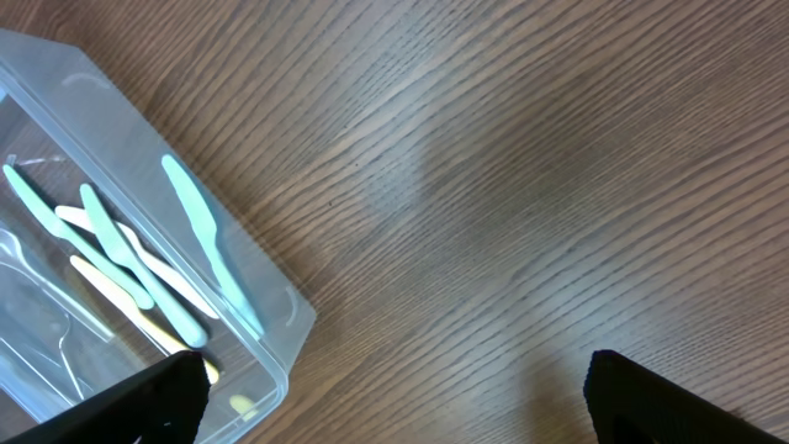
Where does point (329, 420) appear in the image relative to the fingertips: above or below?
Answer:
Point (329, 420) appears below the fingertips in the image.
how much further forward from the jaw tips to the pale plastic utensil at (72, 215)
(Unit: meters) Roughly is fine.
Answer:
Measured along the approach axis, the fingertips are short of the pale plastic utensil at (72, 215) by 0.25 meters.
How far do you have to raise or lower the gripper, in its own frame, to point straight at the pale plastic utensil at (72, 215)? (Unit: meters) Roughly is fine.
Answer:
In the gripper frame, the vertical correction needed to align with the pale plastic utensil at (72, 215) is 0.07 meters down.
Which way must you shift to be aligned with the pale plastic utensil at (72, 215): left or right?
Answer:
To center on the pale plastic utensil at (72, 215), the arm must translate left.
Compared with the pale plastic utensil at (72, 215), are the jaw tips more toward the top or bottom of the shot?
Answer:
The jaw tips are nearer the bottom of the shot than the pale plastic utensil at (72, 215).
